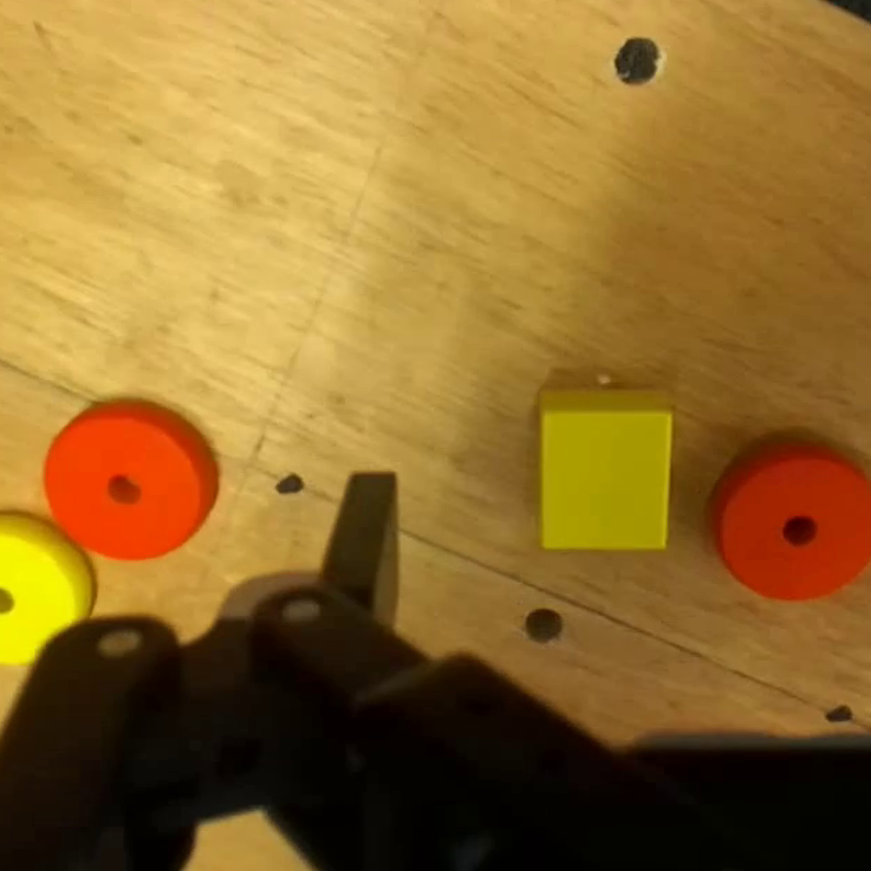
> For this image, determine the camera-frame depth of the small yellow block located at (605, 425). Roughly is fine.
About 21 cm
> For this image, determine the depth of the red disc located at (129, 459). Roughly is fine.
About 23 cm
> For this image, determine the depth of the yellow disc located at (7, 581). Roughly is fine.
About 24 cm
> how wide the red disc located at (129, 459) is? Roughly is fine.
About 4 cm
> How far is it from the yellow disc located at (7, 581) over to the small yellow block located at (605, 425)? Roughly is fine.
About 14 cm
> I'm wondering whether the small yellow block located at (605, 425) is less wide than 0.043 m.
Yep
